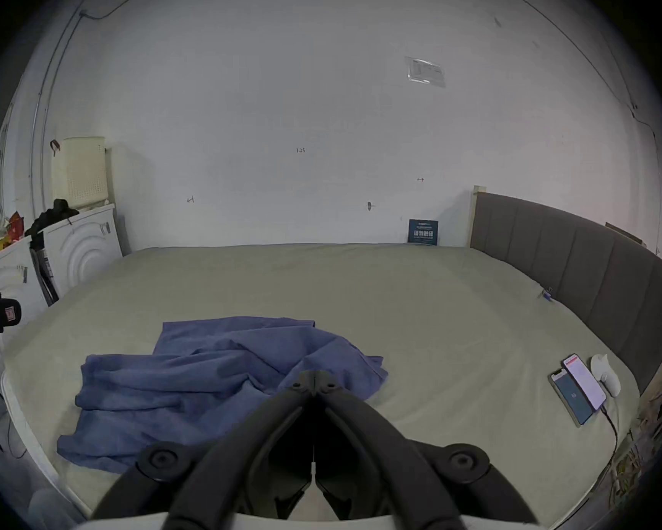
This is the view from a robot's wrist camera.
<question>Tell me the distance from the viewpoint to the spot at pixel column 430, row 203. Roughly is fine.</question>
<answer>Around 106 centimetres</answer>
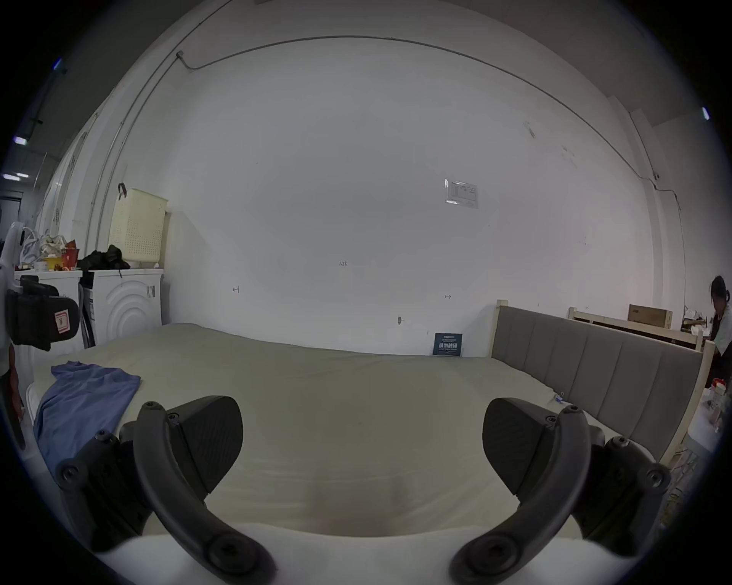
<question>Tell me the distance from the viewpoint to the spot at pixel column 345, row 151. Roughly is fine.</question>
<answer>Around 110 centimetres</answer>
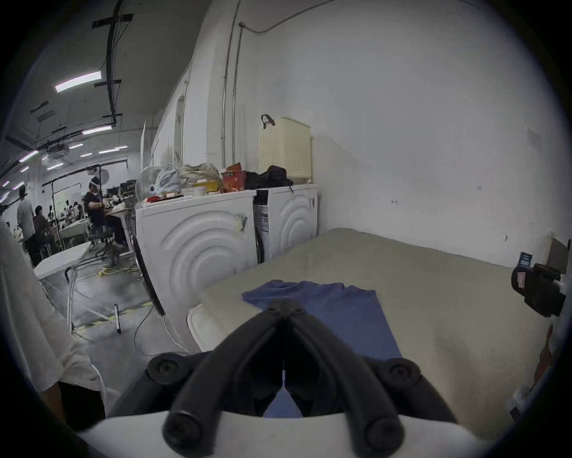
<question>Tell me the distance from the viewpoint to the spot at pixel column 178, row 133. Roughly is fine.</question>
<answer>Around 187 centimetres</answer>
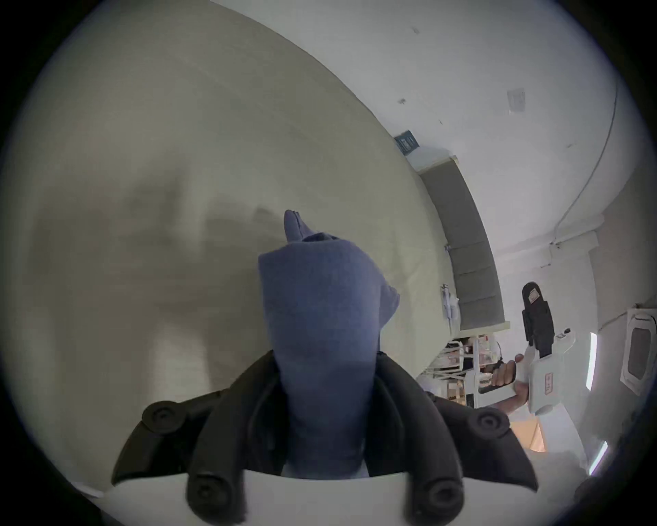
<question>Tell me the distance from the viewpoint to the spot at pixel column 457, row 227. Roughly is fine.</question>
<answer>Around 102 centimetres</answer>
